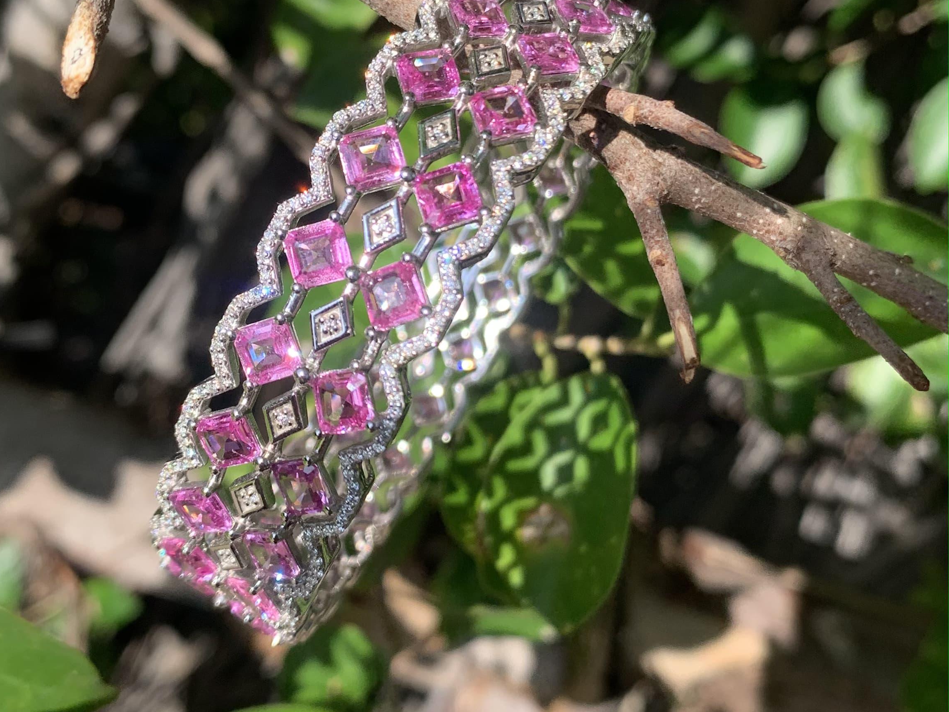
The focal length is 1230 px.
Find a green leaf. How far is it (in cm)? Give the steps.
Pixel: (562, 496)
Edges: (547, 618), (580, 374)
Apparent size = √((580 − 547)² + (618 − 374)²) = 246 px
Actual size ≈ 2.6 cm
Depth = focal length × actual size ÷ apparent size = 1230 × 2.6 ÷ 246 = 13.0 cm
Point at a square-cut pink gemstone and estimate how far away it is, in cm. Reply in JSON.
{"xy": [394, 295], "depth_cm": 10.9}
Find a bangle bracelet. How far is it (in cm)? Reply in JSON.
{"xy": [390, 288], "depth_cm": 10.9}
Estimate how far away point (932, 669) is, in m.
0.181
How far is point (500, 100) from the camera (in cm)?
10.6
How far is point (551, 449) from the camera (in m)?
0.133
